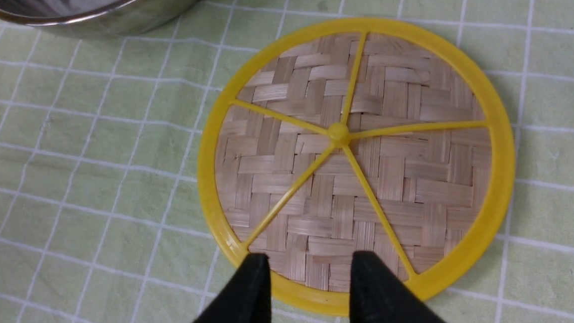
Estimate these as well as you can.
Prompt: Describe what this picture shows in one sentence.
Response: A round woven mat with a yellow rim and five yellow spokes lies on a pale green cloth with white grid lines, with part of a metal bowl or pot at the top left and two dark gripper fingertips at the bottom.

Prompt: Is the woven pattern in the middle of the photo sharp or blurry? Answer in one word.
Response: Sharp

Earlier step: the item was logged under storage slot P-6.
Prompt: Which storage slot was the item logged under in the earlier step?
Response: Slot P-6

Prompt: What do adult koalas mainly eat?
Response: Adult koalas mainly eat eucalyptus leaves.

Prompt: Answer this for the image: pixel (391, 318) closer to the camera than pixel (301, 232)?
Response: Yes

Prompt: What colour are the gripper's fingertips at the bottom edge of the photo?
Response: The gripper's fingertips are black.

